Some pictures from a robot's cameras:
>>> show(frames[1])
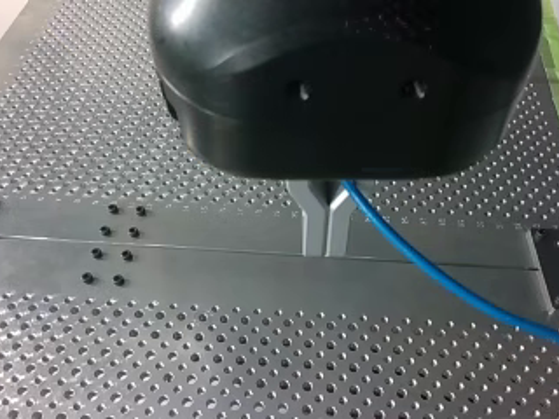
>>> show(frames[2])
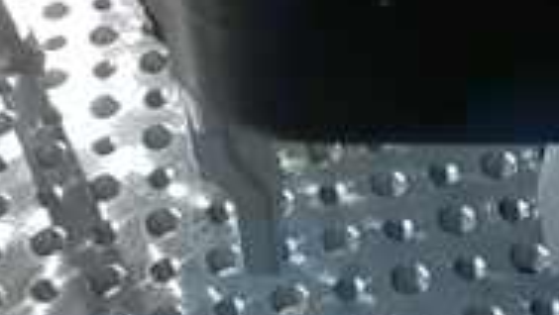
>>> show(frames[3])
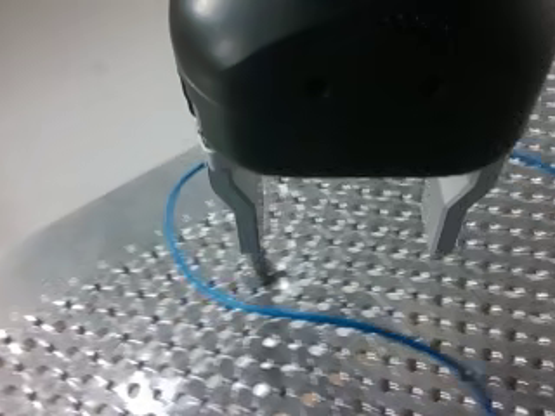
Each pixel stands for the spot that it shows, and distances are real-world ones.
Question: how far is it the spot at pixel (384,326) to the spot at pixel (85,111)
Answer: 27.5 centimetres

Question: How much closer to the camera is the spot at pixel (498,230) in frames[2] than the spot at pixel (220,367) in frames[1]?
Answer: 25.0 centimetres

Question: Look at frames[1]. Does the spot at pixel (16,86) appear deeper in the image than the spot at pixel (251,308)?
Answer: yep

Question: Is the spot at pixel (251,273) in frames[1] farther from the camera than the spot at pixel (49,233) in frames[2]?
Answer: yep

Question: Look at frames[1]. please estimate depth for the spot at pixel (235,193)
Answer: 59.8 centimetres

